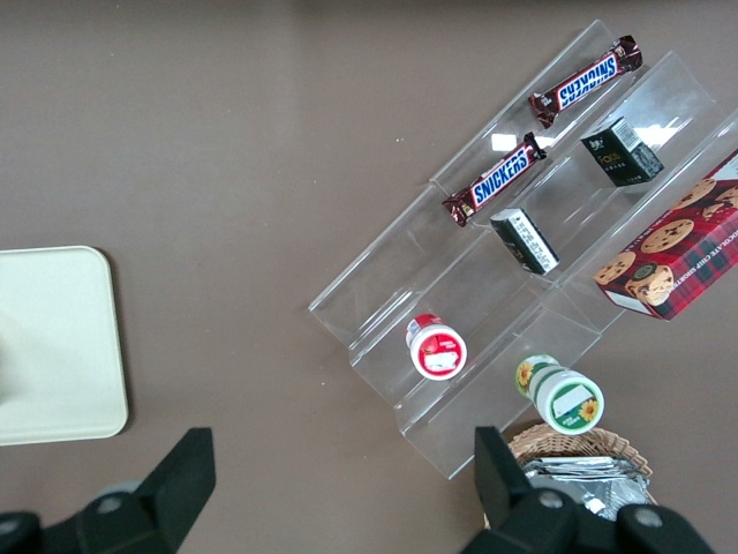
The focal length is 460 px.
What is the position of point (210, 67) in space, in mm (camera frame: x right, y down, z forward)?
(-203, -253, 564)

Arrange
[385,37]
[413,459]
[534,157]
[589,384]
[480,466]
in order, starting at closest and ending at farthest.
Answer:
1. [480,466]
2. [589,384]
3. [534,157]
4. [385,37]
5. [413,459]

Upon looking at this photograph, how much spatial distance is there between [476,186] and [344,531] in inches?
19.78

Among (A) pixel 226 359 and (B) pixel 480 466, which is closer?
(B) pixel 480 466

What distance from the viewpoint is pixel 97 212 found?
57.9 cm

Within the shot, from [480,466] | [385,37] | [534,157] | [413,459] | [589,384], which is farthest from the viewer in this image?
[413,459]

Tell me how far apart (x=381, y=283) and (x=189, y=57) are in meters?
0.364

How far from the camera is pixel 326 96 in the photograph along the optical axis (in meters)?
0.573

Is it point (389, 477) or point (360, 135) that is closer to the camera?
point (360, 135)

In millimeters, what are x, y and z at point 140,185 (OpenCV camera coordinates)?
(-296, -111, 578)

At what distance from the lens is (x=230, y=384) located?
2.010ft

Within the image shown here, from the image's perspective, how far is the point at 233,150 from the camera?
576 millimetres

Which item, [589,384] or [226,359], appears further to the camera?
[226,359]

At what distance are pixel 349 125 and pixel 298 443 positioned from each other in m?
0.429

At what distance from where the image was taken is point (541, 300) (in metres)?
0.493

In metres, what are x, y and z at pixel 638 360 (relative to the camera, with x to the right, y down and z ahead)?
(0.353, 0.117, 0.620)

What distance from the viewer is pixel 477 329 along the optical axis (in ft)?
1.995

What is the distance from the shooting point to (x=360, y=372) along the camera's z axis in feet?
1.964

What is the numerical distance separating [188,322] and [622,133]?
1.802 ft

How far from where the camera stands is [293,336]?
0.608 meters

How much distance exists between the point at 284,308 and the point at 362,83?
0.997 feet

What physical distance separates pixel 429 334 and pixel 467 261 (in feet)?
0.683

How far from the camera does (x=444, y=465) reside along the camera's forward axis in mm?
527
